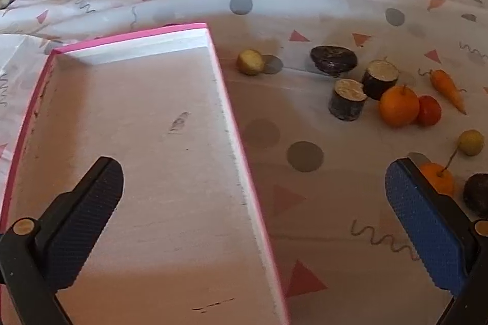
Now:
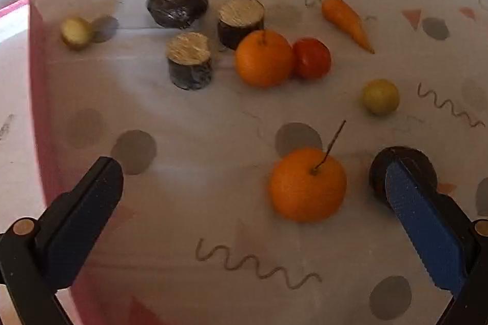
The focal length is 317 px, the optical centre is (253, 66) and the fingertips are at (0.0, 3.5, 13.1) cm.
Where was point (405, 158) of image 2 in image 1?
out of view
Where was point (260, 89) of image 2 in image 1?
[394, 127]
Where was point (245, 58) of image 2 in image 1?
[389, 103]
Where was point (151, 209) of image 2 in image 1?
[317, 197]
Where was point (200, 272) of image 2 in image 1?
[352, 244]
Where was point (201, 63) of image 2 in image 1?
[361, 101]
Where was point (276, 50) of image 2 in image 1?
[410, 100]
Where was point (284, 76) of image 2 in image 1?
[410, 120]
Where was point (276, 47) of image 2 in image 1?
[411, 98]
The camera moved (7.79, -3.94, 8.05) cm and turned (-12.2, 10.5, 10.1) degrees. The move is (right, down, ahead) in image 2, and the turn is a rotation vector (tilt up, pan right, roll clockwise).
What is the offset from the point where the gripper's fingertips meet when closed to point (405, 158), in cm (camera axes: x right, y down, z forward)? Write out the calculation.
Same point in image 1: out of view, so can't triangulate
Estimated depth ≈ 16.6 cm
Right of the camera ≈ 9.0 cm
Down from the camera ≈ 5.4 cm
Offset = (right, down, depth) - fingertips = (9.0, 5.4, 16.6) - (0.0, 3.5, 13.1) = (9.0, 1.9, 3.5) cm
Is that point where the fingertips would close? no
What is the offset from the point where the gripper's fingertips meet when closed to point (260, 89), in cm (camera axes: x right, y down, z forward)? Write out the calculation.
Same point in image 1: (394, 127)
Lens distortion: too large to triangulate
Estimated depth ≈ 21.9 cm
Right of the camera = (x - centre x) · depth / focal length = (260 - 253) · 21.9 / 317 = 0.5 cm
Down from the camera = (y - centre y) · depth / focal length = (89 - 66) · 21.9 / 317 = 1.6 cm
Offset = (right, down, depth) - fingertips = (0.5, 1.6, 21.9) - (0.0, 3.5, 13.1) = (0.5, -1.9, 8.8) cm
Is that point where the fingertips would close? no
